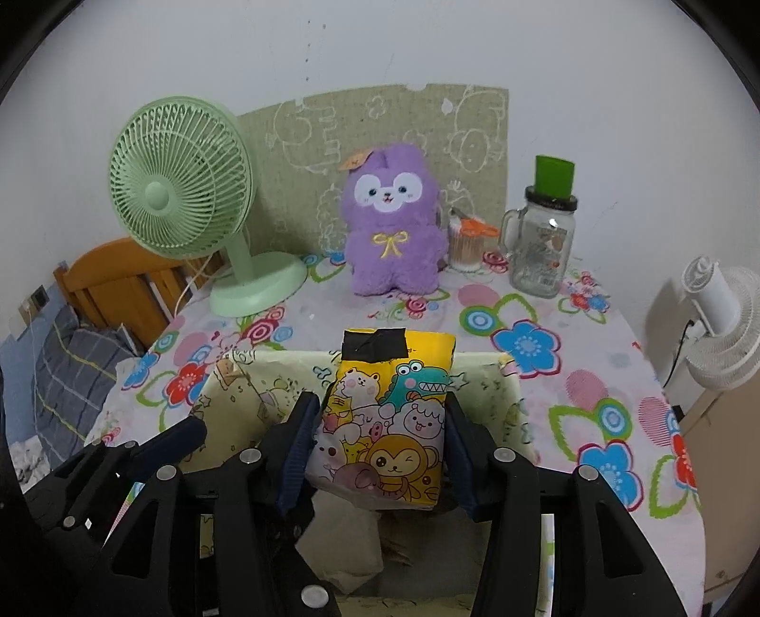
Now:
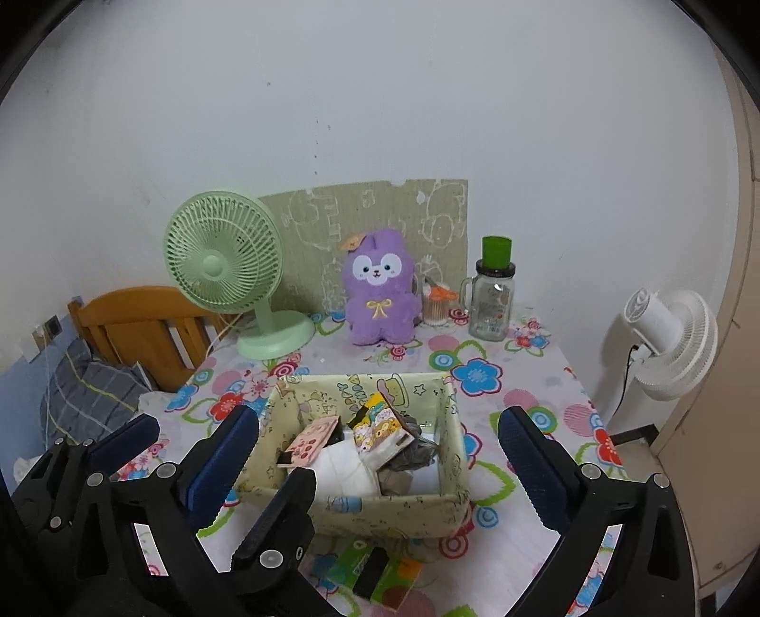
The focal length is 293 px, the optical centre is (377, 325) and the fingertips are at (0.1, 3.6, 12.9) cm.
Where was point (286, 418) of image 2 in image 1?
[237, 418]
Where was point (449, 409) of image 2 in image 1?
[519, 421]
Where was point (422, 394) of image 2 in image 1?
[462, 388]
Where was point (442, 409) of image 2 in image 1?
[501, 416]
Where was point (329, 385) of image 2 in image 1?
[301, 368]
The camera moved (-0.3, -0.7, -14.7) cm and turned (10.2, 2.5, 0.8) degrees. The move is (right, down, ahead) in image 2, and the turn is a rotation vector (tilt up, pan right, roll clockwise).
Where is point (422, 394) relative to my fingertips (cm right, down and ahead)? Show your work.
Same point in image 1: (462, 388)
Lens distortion: small
With the camera's turn undone = (462, 388) rotated by (-10.2, -2.5, -0.8) degrees = (454, 443)
Parallax in y = 443 - 394 = 49 px
Pixels from centre = 443 - 325 = 118 px
Depth = (focal length * move down - pixels from centre * move ahead) / parallax = (293 * (-0.7) - 118 * (-14.7)) / 49 = (-205.1 - (-1734.6)) / 49 = 1529.5 / 49 = 31.2 cm
Right of the camera: about 4.9 cm
Down from the camera: about 7.6 cm
Offset = (right, down, depth) - fingertips = (4.9, 7.6, 31.2) - (0.1, 3.6, 12.9) = (4.8, 4.0, 18.3) cm
Would the fingertips close on that exact spot? no
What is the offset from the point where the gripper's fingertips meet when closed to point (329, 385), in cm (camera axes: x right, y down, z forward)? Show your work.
Same point in image 1: (301, 368)
Lens distortion: small
With the camera's turn undone = (301, 368) rotated by (-10.2, -2.5, -0.8) degrees = (284, 425)
Parallax in x = 284 - 329 = -45 px
Pixels from centre = 284 - 377 = -93 px
Depth = (focal length * move right - pixels from centre * move ahead) / parallax = (293 * (-0.3) - (-93) * (-14.7)) / (-45) = (-87.9 - 1367.1) / (-45) = -1455 / (-45) = 32.3 cm
Right of the camera: about -5.5 cm
Down from the camera: about 6.8 cm
Offset = (right, down, depth) - fingertips = (-5.5, 6.8, 32.3) - (0.1, 3.6, 12.9) = (-5.6, 3.2, 19.4) cm
Would the fingertips close on that exact spot? no
